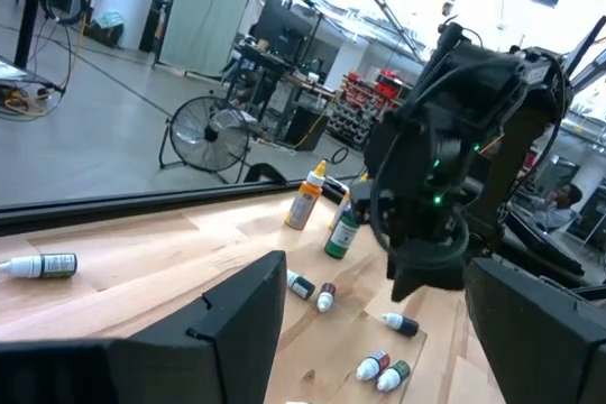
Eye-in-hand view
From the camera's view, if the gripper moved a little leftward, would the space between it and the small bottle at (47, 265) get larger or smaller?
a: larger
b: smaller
b
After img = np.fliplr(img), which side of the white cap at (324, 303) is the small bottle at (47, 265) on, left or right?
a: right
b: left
a
